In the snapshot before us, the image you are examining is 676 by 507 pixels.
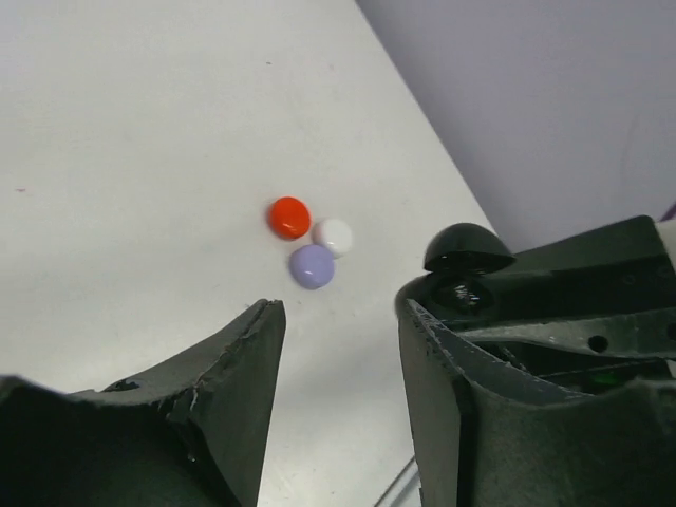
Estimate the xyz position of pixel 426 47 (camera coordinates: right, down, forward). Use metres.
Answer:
(0.156, -0.374, 0.731)

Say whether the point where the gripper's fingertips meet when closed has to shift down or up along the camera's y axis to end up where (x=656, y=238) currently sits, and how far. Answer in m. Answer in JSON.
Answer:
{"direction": "up", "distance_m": 0.027}

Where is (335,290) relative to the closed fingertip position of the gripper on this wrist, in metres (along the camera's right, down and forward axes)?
(-0.004, 0.021, 0.331)

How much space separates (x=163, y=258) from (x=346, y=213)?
23.9 cm

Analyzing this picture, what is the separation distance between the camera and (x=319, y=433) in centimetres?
40.7

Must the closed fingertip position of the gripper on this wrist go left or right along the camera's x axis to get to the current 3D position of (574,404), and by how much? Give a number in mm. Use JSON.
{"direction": "right", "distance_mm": 23}

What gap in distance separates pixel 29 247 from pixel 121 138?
136mm

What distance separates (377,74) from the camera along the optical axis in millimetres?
697

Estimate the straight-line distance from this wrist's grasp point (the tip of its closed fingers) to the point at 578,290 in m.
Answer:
0.140

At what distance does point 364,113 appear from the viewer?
2.086 feet

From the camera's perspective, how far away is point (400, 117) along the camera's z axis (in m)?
0.689

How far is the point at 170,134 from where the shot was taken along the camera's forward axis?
431 millimetres

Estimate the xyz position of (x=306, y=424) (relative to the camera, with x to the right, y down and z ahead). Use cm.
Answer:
(-3.1, 16.2, 40.3)

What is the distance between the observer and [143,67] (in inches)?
17.36

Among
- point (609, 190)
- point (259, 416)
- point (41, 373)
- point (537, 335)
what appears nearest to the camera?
point (259, 416)

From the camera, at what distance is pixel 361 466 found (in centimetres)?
42.0

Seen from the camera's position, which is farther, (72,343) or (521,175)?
(521,175)

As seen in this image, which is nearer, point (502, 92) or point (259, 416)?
point (259, 416)

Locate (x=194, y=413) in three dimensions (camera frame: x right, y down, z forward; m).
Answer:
(-0.023, 0.025, 0.066)

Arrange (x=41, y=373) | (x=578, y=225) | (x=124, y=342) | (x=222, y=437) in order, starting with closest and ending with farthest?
1. (x=222, y=437)
2. (x=41, y=373)
3. (x=124, y=342)
4. (x=578, y=225)

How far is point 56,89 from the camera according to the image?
1.246ft

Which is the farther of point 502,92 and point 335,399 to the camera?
point 502,92

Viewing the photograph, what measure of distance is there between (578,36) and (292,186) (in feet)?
1.535

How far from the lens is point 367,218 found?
55.5 centimetres

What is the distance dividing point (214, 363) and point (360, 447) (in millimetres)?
386

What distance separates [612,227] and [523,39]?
55.1cm

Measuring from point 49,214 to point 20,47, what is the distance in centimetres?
16.9
